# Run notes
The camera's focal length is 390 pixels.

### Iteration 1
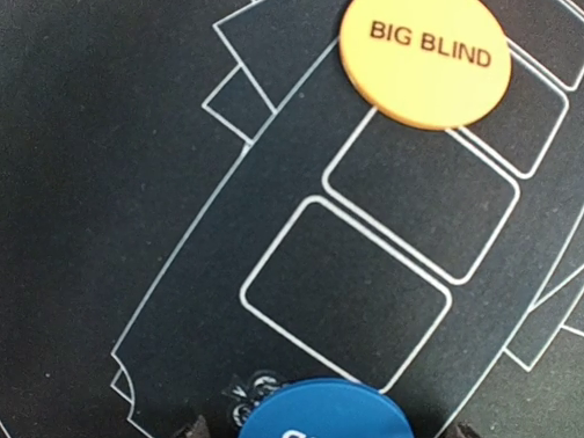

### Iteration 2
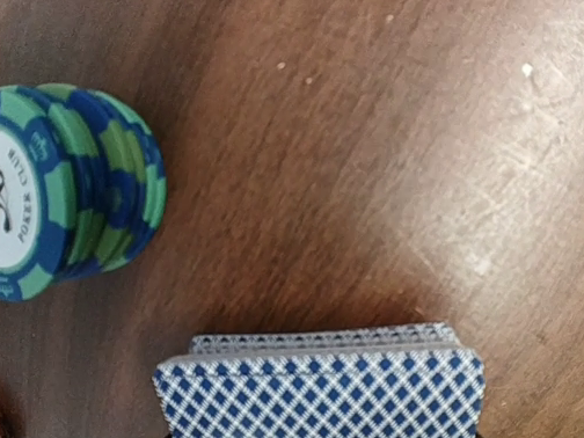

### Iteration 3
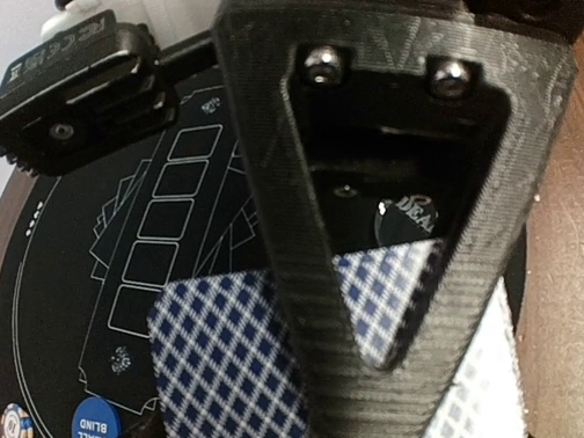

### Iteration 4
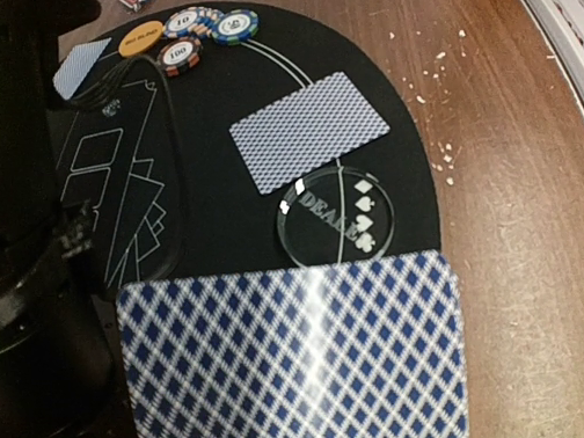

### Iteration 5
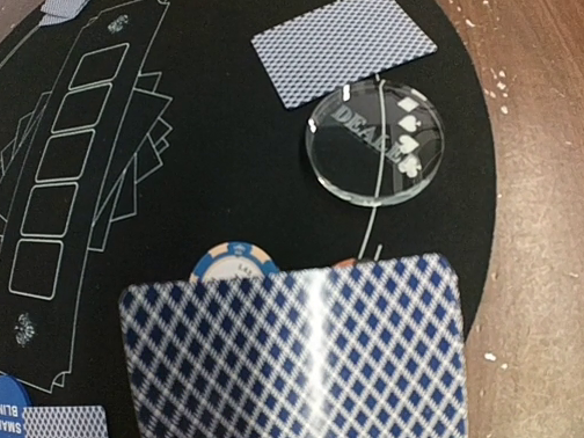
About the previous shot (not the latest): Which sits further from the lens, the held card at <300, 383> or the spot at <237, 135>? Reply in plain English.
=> In terms of distance to the camera, between the spot at <237, 135> and the held card at <300, 383> the larger belongs to the spot at <237, 135>.
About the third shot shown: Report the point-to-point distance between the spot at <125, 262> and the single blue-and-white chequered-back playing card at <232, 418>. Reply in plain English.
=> Measured point to point, the spot at <125, 262> and the single blue-and-white chequered-back playing card at <232, 418> are 24.4 cm apart.
